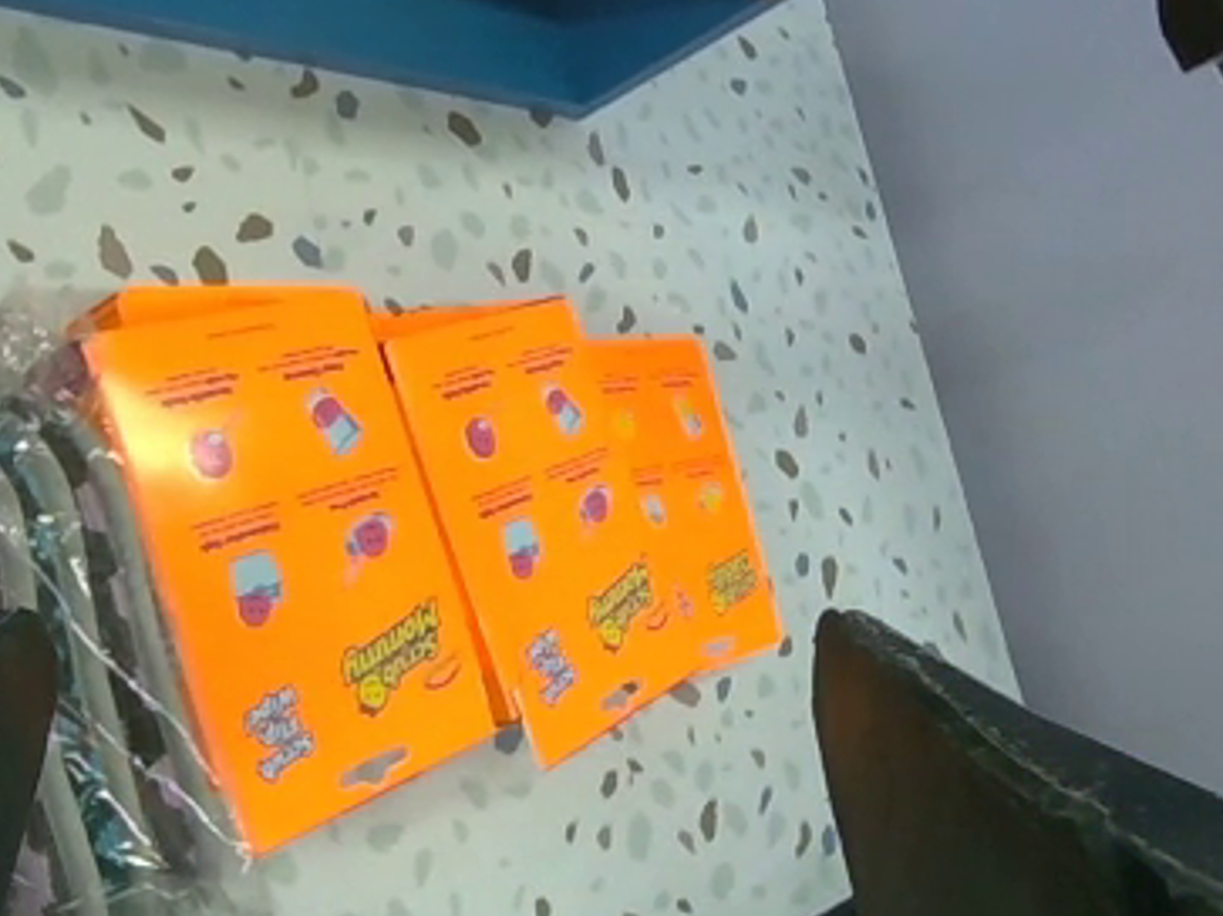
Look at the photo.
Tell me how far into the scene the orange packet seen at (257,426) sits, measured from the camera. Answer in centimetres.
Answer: 39.1 cm
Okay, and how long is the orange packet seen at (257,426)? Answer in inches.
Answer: 5.9 in
